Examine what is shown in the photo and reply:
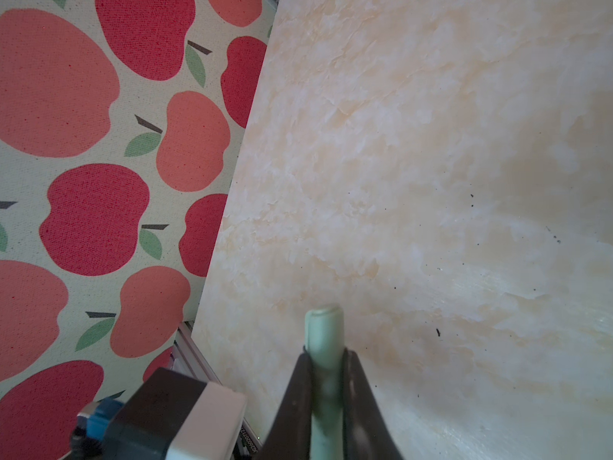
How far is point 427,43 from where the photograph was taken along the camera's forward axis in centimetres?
27.5

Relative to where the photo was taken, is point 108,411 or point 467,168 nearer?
point 108,411

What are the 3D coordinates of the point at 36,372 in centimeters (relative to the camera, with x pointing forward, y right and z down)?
(47.7, -44.7, 22.1)

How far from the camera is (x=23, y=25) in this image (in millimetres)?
371

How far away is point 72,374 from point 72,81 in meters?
0.471

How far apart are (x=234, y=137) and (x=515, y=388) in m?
0.605

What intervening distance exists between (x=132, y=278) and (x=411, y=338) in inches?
20.56

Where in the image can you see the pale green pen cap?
[324,334]

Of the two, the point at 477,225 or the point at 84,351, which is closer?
the point at 477,225

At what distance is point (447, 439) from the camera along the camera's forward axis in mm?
217

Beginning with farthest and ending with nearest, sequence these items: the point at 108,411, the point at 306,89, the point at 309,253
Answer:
1. the point at 306,89
2. the point at 309,253
3. the point at 108,411

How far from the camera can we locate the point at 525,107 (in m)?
0.203

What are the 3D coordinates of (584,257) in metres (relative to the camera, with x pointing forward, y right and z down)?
(0.169, 0.199, 0.019)

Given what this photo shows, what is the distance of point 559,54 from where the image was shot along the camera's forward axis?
7.49 inches

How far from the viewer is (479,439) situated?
0.201 m

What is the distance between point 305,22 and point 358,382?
0.539 meters

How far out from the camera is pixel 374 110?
1.031ft

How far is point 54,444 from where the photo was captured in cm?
52.4
